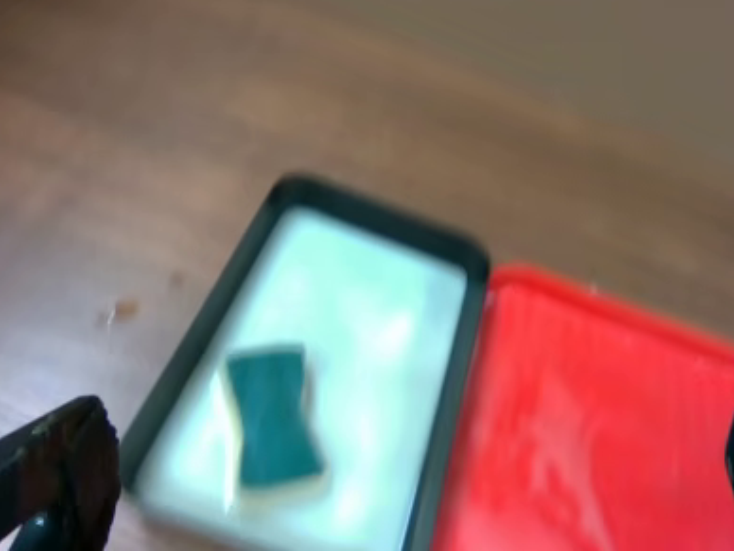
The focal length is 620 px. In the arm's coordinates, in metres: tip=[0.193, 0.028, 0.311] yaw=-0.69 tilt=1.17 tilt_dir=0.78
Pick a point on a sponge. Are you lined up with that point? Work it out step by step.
Sponge: at (280, 464)
Spot straight below the gripper: below the image
Gap right in the image ≈ -0.008 m
Gap up in the image ≈ 0.085 m
Image right, in the arm's axes = (cos(yaw), sin(yaw)) = (cos(-0.69), sin(-0.69)) = (0.771, -0.637)
Image up, in the arm's axes = (-sin(yaw), cos(yaw)) = (0.637, 0.771)
Move = gap right × image right + gap up × image up = -0.008 × (0.771, -0.637) + 0.085 × (0.637, 0.771) = (0.048, 0.071) m
New position = tip + move = (0.193, 0.028) + (0.048, 0.071) = (0.241, 0.099) m
Length of the move = √(0.048² + 0.071²) = 0.086 m
Lined up (within 0.02 m)? 0.086 ≥ 0.02, so no
